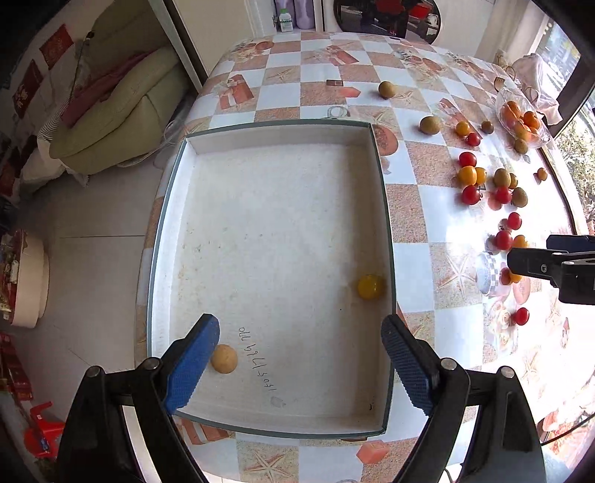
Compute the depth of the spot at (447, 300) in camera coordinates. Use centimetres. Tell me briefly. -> The distance from the camera to the spot at (447, 300) is 18.7 centimetres.
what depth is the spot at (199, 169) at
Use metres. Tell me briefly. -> The camera sees the spot at (199, 169) at a depth of 0.247 metres.
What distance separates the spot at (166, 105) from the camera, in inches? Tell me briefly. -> The spot at (166, 105) sits 29.6 inches from the camera.
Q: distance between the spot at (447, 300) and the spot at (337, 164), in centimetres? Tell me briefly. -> As the crow flies, the spot at (447, 300) to the spot at (337, 164) is 17.9 centimetres.
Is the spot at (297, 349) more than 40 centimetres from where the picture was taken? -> No
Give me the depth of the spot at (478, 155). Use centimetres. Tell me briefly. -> From the lens, the spot at (478, 155) is about 22.3 centimetres away.
